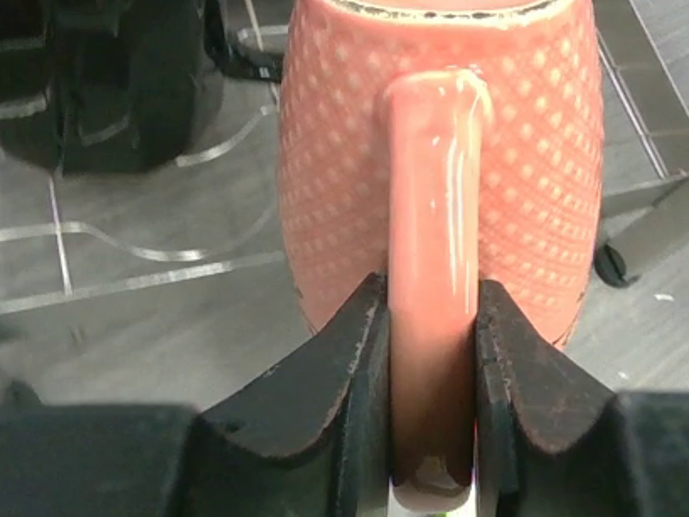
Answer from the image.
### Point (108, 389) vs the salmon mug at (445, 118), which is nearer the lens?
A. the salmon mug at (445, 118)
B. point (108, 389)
A

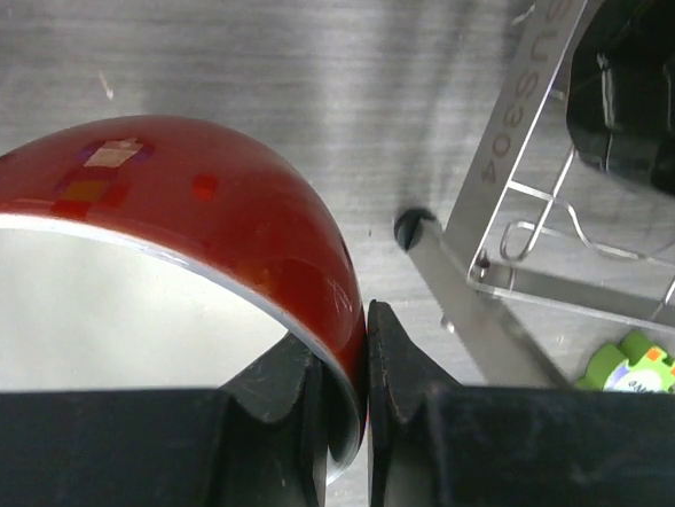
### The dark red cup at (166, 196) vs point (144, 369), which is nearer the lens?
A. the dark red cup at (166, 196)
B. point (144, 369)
A

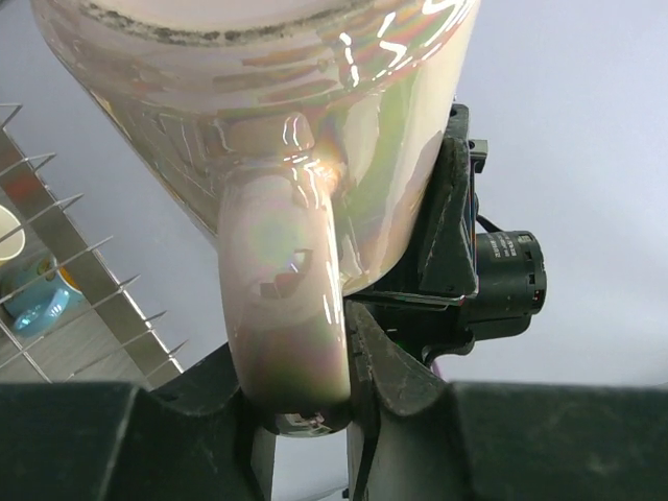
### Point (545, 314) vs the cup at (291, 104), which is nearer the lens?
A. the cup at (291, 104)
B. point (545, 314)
A

